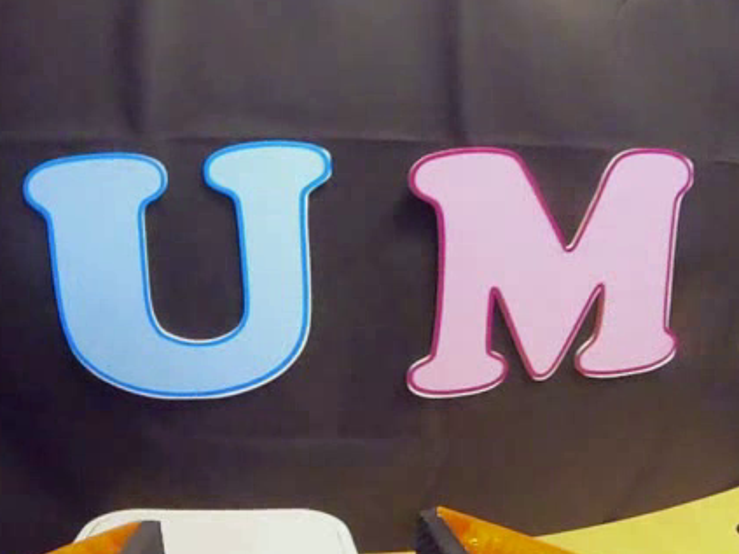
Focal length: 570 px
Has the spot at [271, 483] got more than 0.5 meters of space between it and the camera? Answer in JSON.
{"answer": true}

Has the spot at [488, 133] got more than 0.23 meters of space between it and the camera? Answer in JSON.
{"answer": true}

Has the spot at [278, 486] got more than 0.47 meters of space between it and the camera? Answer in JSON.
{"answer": true}

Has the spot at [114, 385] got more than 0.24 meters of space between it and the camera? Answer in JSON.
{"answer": true}

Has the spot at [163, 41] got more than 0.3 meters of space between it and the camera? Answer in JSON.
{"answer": true}

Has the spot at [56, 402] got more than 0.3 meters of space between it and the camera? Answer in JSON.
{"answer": true}

